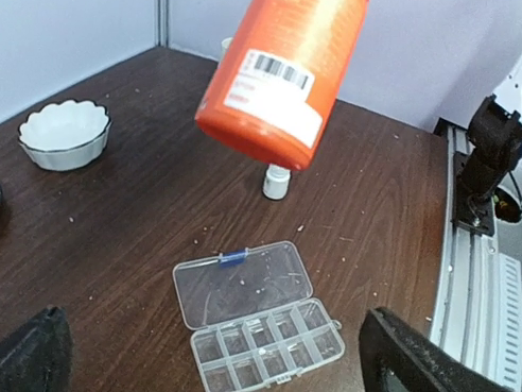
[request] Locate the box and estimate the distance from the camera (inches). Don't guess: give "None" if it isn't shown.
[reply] (257,322), 12 inches
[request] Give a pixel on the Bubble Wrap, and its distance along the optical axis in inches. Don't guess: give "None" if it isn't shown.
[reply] None
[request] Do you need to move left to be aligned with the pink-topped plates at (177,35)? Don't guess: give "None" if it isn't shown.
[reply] None
